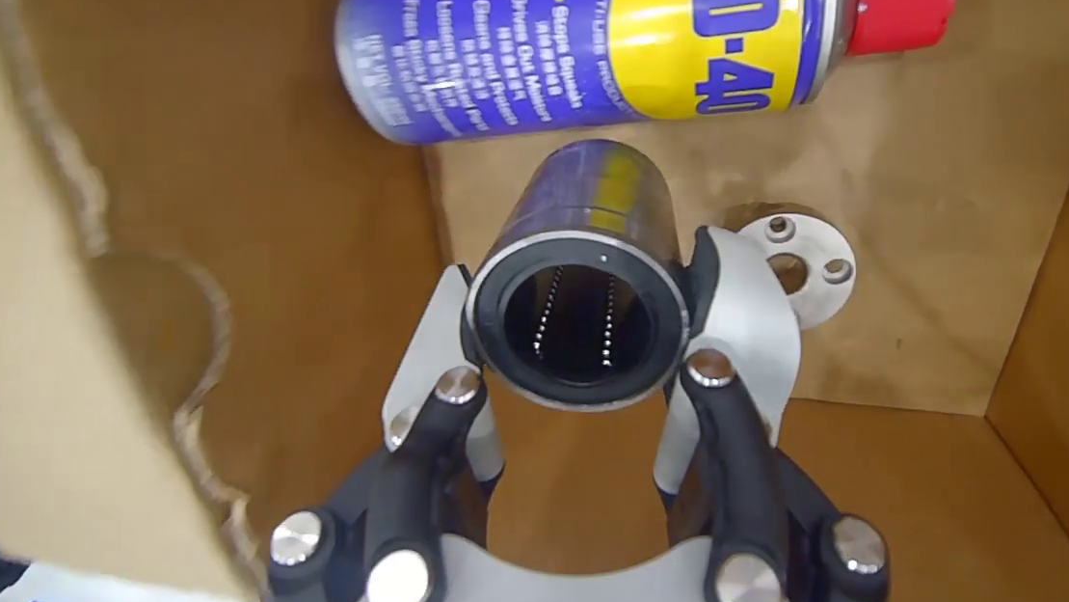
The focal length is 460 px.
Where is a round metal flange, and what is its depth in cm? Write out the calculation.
Position in the image: (813, 261)
Edges: (779, 213), (840, 308)
Apparent size = √((840 − 779)² + (308 − 213)²) = 113 px
Real size ≈ 4.9 cm
Distance from the camera = focal length × real size ÷ apparent size = 460 × 4.9 ÷ 113 = 19.9 cm
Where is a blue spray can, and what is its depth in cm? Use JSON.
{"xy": [727, 7], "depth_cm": 12.1}
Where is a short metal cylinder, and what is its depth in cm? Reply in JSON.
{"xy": [576, 308], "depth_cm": 12.1}
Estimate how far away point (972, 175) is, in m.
0.178
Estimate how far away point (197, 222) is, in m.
0.134
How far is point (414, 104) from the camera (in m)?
0.160
